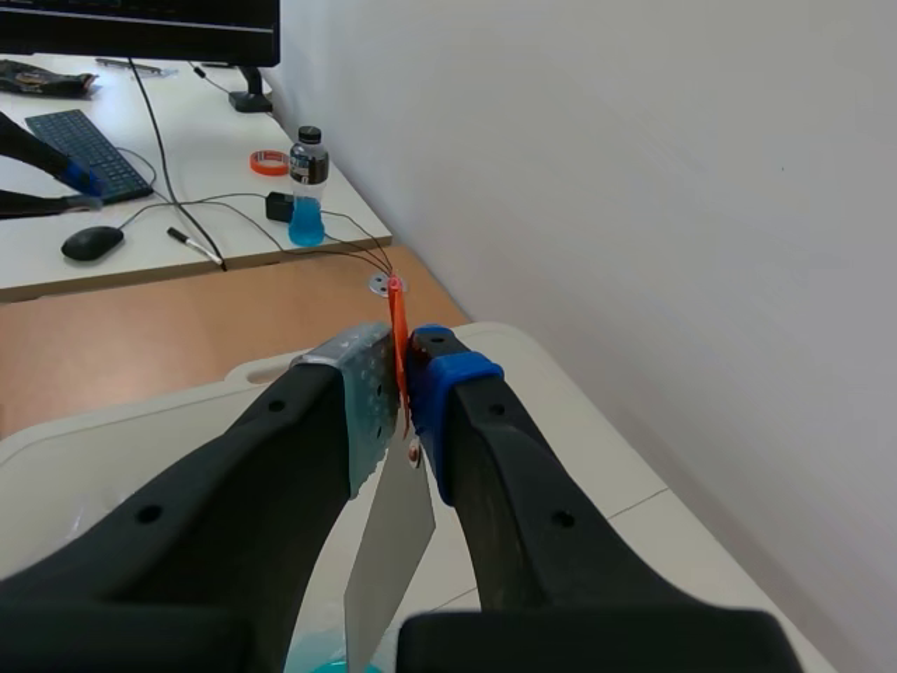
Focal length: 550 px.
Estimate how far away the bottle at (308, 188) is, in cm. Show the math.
Actual span ≈ 22.2 cm
Edges: (308, 246), (310, 127)
Span in pixels = sqrt((310 - 308)^2 + (246 - 127)^2) = 119 px
Distance = focal length * actual span / span in pixels = 550 * 22.2 / 119 = 102.6 cm
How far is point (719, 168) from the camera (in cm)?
57.2
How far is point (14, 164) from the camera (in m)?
1.060
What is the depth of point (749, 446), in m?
0.611
